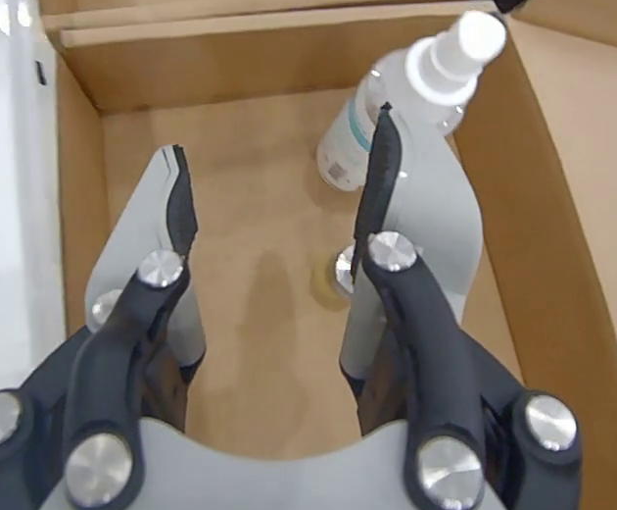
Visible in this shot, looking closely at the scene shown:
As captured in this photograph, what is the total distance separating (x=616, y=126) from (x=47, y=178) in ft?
0.942

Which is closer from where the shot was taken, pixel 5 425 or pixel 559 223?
pixel 5 425

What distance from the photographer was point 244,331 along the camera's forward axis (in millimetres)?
250

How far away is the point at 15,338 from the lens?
0.234 meters

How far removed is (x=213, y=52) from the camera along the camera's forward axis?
208mm

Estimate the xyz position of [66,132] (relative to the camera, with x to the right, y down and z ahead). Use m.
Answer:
(-0.101, -0.049, 0.184)

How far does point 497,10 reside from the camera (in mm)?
218

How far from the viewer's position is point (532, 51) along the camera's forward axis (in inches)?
8.82

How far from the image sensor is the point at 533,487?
0.232ft

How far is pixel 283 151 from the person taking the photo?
262 millimetres

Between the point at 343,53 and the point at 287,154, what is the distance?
0.065m

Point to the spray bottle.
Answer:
[432, 85]

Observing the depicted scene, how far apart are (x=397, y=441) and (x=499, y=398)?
0.024 metres

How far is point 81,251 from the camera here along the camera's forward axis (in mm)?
191

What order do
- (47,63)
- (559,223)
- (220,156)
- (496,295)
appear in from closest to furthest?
(47,63)
(559,223)
(220,156)
(496,295)

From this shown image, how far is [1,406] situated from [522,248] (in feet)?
0.794

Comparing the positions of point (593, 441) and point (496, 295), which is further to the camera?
point (496, 295)

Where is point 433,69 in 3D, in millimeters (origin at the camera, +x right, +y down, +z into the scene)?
(41, -60, 146)

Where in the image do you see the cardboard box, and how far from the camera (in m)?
(566,257), 0.228 m
